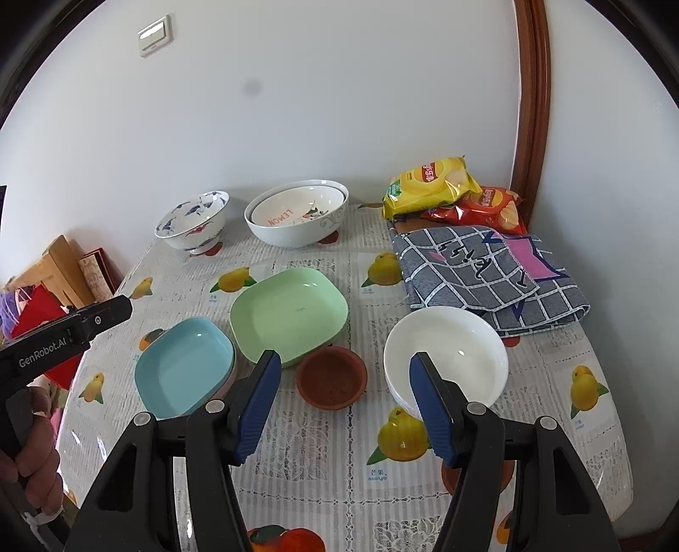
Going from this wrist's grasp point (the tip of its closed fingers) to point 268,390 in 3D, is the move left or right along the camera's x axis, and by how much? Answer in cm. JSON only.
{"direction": "left", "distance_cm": 3.2}

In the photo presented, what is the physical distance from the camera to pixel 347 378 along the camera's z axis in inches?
10.45

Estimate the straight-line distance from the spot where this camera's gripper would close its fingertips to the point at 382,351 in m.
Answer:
0.179

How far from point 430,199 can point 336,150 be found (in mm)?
229

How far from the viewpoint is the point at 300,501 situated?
18.5 centimetres

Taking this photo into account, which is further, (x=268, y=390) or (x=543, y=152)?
(x=543, y=152)

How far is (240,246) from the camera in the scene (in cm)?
48.8

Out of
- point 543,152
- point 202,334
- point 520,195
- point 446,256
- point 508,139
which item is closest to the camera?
point 202,334

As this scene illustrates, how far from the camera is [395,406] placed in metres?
0.250

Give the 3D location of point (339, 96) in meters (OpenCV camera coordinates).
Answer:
(-0.010, -0.382, 0.414)

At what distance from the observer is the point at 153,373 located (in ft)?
0.905

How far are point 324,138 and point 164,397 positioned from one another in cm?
53.7

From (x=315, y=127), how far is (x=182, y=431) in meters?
0.547

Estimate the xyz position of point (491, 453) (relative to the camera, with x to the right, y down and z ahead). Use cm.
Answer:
(4.0, 4.5, 5.4)

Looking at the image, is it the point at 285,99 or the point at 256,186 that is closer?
the point at 285,99

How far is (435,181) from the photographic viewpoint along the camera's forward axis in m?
0.411

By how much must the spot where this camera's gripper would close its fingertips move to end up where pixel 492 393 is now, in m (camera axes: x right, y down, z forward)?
(0.131, 0.057, 0.065)

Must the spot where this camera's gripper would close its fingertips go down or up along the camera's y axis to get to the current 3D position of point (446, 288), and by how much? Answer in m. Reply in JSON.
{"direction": "up", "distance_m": 0.038}

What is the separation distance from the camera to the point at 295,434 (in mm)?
236

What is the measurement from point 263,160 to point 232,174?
0.082 meters

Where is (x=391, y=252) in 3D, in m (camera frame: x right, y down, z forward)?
(0.078, -0.062, 0.428)

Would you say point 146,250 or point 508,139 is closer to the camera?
point 508,139

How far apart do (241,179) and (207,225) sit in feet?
0.537

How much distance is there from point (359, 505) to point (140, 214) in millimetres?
805

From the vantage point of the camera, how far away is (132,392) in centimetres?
26.8

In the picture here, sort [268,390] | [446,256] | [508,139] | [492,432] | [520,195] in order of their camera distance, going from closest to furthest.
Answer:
[492,432] → [268,390] → [446,256] → [508,139] → [520,195]

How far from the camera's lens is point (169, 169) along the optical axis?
0.481m
